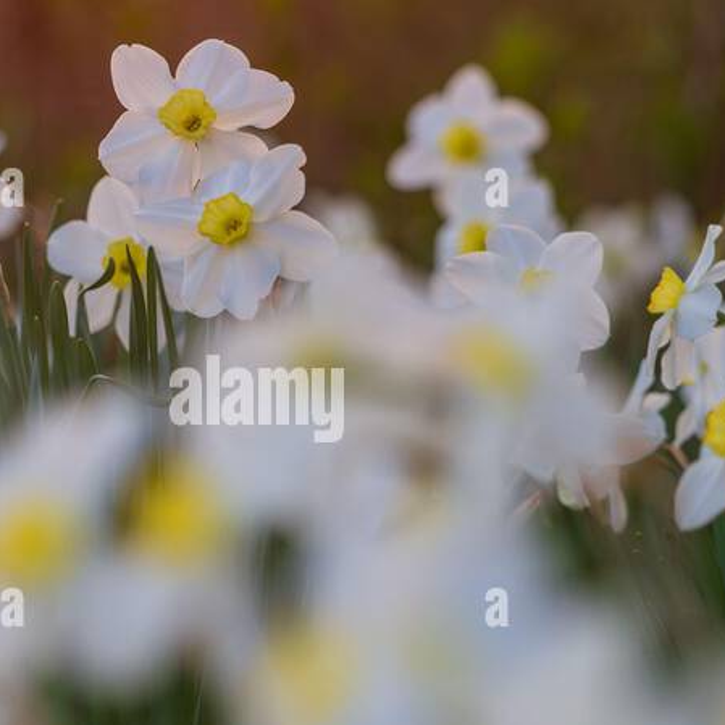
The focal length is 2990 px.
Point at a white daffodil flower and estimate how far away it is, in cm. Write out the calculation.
Pixel: (50, 502)
Opposite edges: (0, 601), (104, 388)
Span in pixels = √((104 - 0)² + (601 - 388)²) = 237 px
Physical span ≈ 6.5 cm
Depth = focal length × physical span / span in pixels = 2990 × 6.5 / 237 = 82.0 cm
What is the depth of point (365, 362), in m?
0.854
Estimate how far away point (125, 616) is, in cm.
78.3
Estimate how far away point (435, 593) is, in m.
0.718
